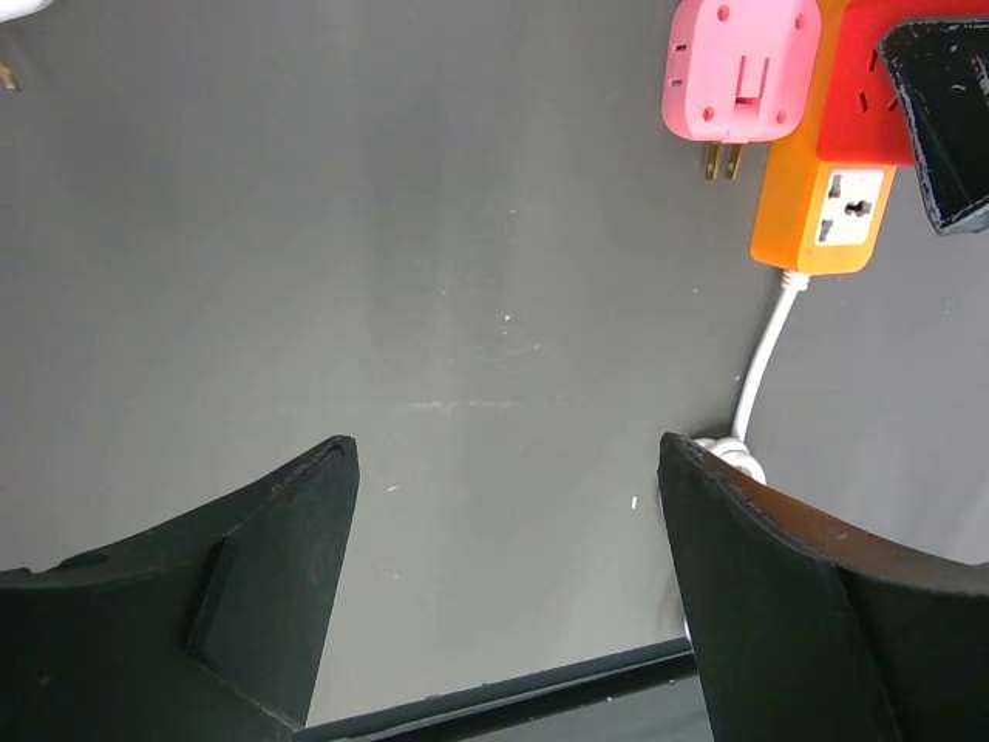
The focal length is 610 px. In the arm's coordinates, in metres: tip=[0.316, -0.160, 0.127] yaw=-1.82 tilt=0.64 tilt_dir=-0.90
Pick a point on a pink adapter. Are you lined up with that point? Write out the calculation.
Pink adapter: at (739, 61)
Going straight down, the gripper lands at: (396, 327)
Error right in the image ≈ 0.140 m
Error up in the image ≈ 0.099 m
Image right, in the arm's axes = (cos(yaw), sin(yaw)) = (cos(-1.82), sin(-1.82)) = (-0.247, -0.969)
Image up, in the arm's axes = (-sin(yaw), cos(yaw)) = (0.969, -0.247)
Move = error right * image right + error up * image up = 0.140 * (-0.247, -0.969) + 0.099 * (0.969, -0.247) = (0.061, -0.160) m
New position = tip + move = (0.316, -0.160) + (0.061, -0.160) = (0.377, -0.320) m
Length of the move = sqrt(0.061^2 + (-0.160)^2) = 0.171 m
Lined up (within 0.02 m)? 0.171 >= 0.02, so no
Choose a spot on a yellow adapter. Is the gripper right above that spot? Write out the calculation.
Yellow adapter: at (819, 217)
Going straight down, the gripper lands at: (396, 327)
Error right in the image ≈ 0.187 m
Error up in the image ≈ 0.036 m
Image right, in the arm's axes = (cos(yaw), sin(yaw)) = (cos(-1.82), sin(-1.82)) = (-0.247, -0.969)
Image up, in the arm's axes = (-sin(yaw), cos(yaw)) = (0.969, -0.247)
Move = error right * image right + error up * image up = 0.187 * (-0.247, -0.969) + 0.036 * (0.969, -0.247) = (-0.011, -0.190) m
New position = tip + move = (0.316, -0.160) + (-0.011, -0.190) = (0.305, -0.350) m
Length of the move = sqrt((-0.011)^2 + (-0.190)^2) = 0.190 m
Lined up (within 0.02 m)? 0.190 >= 0.02, so no
